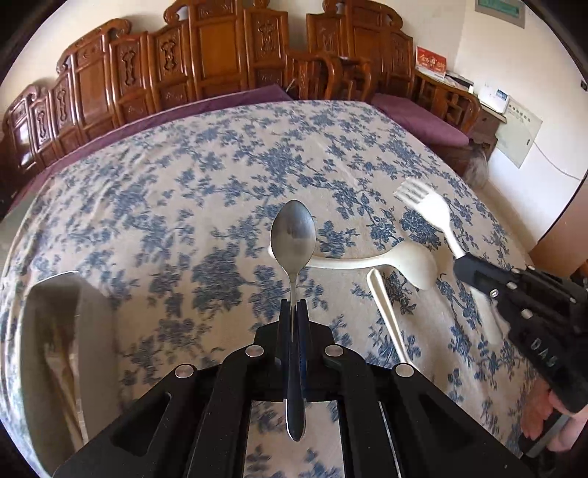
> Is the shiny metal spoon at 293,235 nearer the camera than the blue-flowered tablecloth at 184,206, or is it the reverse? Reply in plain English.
Between the shiny metal spoon at 293,235 and the blue-flowered tablecloth at 184,206, the one more in the foreground is the shiny metal spoon.
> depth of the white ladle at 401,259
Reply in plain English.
The camera sees the white ladle at 401,259 at a depth of 18.7cm.
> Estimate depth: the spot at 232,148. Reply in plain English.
From the look of it, the spot at 232,148 is 32.8cm from the camera.
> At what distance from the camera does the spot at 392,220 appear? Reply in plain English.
The distance from the camera to the spot at 392,220 comes out to 24.5cm.
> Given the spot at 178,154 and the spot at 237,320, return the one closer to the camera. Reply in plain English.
In the depth comparison of the spot at 178,154 and the spot at 237,320, the closer one is the spot at 237,320.
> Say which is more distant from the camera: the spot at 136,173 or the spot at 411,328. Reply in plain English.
In this photo, of the spot at 136,173 and the spot at 411,328, the more distant one is the spot at 136,173.
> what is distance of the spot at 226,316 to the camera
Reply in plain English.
The spot at 226,316 is at a depth of 17.5cm.
